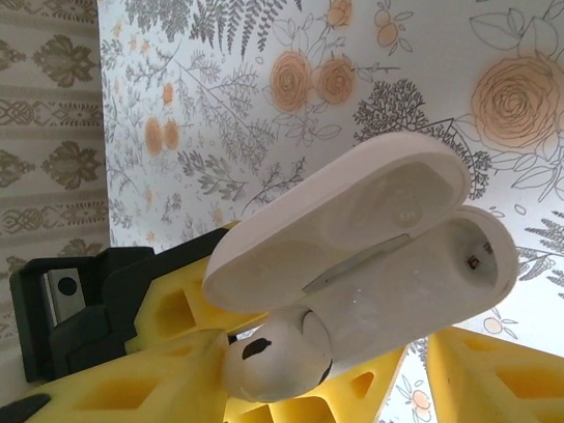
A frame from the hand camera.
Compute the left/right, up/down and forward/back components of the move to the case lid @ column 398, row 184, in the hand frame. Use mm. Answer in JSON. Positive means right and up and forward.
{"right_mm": 12, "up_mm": 43, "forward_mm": -4}
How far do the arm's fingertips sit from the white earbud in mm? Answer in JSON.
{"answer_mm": 14}
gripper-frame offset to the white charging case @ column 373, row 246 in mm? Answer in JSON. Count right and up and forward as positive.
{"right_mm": 9, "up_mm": 26, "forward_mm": 1}
